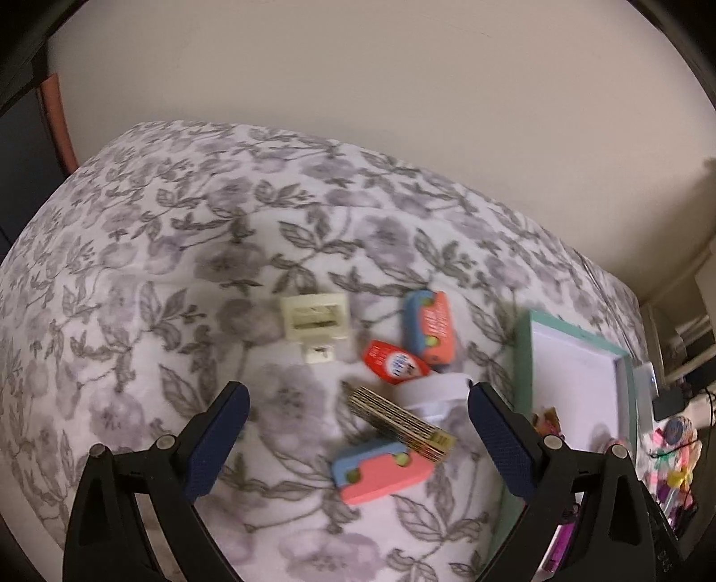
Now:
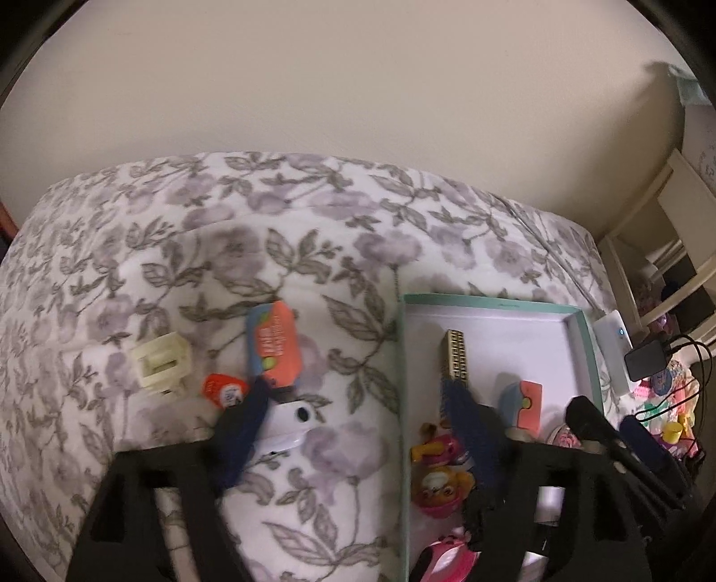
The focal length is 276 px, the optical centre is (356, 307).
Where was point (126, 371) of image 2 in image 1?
[252, 321]
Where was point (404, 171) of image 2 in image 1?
[513, 212]
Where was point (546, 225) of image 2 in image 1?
[607, 283]
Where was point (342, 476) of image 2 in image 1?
[467, 452]
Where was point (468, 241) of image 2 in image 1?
[558, 282]
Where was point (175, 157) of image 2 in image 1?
[303, 134]
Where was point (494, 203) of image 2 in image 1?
[574, 256]
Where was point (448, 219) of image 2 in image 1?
[544, 261]
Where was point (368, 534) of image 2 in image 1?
[476, 509]
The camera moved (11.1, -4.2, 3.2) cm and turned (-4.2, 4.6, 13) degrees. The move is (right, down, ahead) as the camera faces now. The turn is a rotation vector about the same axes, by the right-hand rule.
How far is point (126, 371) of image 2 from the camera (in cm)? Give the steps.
Same point in image 1: (252, 321)
Lens distortion: too large to triangulate
Estimated depth: about 18.4 cm
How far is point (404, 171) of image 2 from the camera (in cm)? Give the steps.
Same point in image 1: (513, 212)
Lens distortion: too large to triangulate
Estimated depth: about 33.9 cm
